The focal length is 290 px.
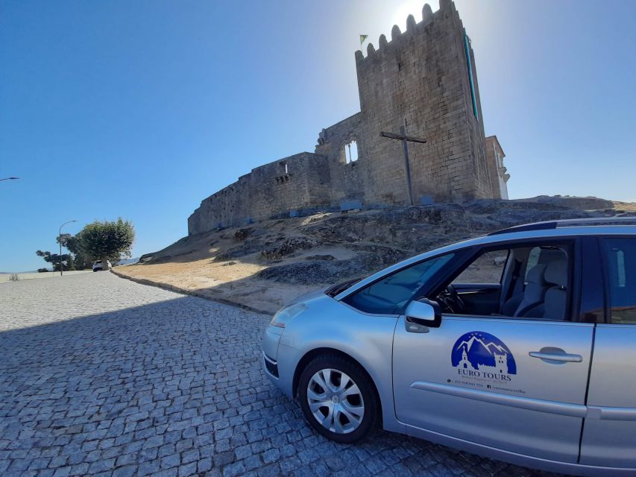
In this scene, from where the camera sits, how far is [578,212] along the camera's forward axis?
11617 millimetres

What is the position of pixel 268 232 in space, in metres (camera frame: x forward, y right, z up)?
(18.86, -3.19, 0.36)

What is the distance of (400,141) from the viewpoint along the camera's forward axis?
64.7 ft

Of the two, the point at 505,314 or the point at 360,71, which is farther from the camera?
the point at 360,71

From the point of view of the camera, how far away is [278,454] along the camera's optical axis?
1.94 meters

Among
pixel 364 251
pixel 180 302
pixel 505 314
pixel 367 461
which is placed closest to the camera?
pixel 367 461

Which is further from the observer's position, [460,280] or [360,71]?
[360,71]

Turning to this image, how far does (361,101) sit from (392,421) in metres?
23.0

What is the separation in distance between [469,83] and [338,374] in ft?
72.0

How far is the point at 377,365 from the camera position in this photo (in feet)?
6.14

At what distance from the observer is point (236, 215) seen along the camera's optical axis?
33.9 m

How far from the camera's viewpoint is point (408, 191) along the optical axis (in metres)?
17.3

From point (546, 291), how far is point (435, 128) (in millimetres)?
18412

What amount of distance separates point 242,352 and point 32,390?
2034 millimetres

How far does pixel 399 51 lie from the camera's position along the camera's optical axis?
1928 cm

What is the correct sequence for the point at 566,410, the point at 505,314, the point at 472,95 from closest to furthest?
the point at 566,410 → the point at 505,314 → the point at 472,95

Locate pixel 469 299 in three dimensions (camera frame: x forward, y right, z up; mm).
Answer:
(2881, 1498, -601)

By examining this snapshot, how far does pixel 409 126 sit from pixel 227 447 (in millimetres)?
20405

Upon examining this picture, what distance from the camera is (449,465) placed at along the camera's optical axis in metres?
1.83

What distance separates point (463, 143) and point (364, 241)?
9.17 meters

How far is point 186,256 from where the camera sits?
75.3 ft

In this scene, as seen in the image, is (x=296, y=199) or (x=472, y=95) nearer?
(x=472, y=95)

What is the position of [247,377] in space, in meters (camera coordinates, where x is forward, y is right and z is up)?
(3.06, -0.75, -1.46)
